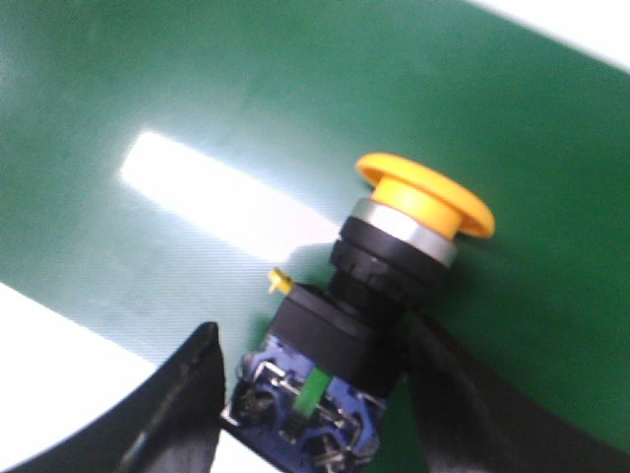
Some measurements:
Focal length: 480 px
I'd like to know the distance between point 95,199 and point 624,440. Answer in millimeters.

183 millimeters

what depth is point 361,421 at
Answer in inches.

4.2 inches

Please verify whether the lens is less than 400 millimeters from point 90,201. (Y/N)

Y

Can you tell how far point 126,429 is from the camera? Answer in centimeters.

7.2 centimeters

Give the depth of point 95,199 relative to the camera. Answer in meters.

0.162 meters

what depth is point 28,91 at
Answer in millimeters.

164 millimeters

